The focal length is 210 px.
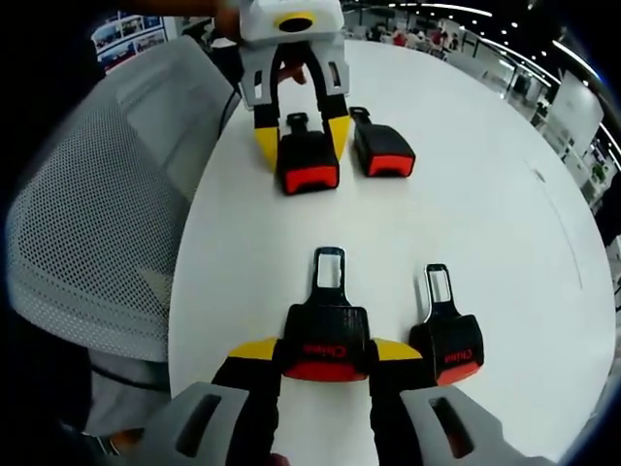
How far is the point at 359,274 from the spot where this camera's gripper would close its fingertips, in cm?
5.2

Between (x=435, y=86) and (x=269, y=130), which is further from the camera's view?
(x=435, y=86)

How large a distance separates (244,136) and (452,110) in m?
0.423

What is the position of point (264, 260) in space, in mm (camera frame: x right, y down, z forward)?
(-41, 16, 157)

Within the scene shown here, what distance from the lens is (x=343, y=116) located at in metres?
0.171

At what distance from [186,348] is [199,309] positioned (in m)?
0.035

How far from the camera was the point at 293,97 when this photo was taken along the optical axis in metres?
0.299

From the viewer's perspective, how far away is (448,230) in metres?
0.167

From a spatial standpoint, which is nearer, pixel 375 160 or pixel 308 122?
pixel 375 160

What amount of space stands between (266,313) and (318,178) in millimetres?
118

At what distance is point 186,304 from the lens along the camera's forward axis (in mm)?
139

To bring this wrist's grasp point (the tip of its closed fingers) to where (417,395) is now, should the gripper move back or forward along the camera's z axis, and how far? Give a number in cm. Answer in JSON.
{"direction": "back", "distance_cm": 7.5}

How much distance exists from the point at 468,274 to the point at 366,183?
0.131 meters

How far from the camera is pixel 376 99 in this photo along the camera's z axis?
29.6 centimetres

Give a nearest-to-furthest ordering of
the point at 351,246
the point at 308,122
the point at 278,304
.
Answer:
1. the point at 278,304
2. the point at 351,246
3. the point at 308,122

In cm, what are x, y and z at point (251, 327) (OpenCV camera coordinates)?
(-4.6, 6.2, 13.2)

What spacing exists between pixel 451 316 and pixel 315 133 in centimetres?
20.6

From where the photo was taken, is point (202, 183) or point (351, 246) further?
point (202, 183)

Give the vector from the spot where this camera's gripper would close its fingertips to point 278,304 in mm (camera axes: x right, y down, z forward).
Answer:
(-31, -16, 15)

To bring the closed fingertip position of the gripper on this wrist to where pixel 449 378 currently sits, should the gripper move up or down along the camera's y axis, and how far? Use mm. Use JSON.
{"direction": "down", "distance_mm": 26}

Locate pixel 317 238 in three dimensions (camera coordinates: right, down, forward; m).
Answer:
(0.001, -0.002, 0.165)

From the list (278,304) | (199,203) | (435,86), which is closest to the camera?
(278,304)

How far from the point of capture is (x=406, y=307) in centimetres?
13.7

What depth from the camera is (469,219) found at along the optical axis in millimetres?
172

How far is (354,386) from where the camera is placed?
4.39 inches

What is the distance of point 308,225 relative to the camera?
171mm

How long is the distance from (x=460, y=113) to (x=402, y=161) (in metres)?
0.338
